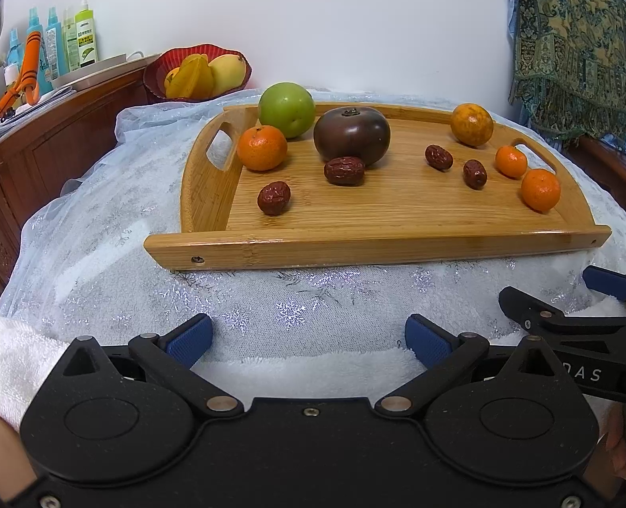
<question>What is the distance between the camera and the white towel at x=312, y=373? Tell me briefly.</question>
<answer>Estimated at 0.134m.</answer>
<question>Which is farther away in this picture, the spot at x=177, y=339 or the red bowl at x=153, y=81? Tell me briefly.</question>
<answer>The red bowl at x=153, y=81 lies farther out.</answer>
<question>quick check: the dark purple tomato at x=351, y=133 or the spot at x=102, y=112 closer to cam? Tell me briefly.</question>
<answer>That's the dark purple tomato at x=351, y=133.</answer>
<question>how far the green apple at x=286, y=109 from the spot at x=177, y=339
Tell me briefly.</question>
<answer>Around 0.228m, point to point.</answer>
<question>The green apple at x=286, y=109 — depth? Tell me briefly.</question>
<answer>It's roughly 0.255m from the lens.</answer>
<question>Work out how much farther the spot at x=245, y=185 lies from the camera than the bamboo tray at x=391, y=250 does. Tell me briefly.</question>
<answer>By about 0.062m.</answer>
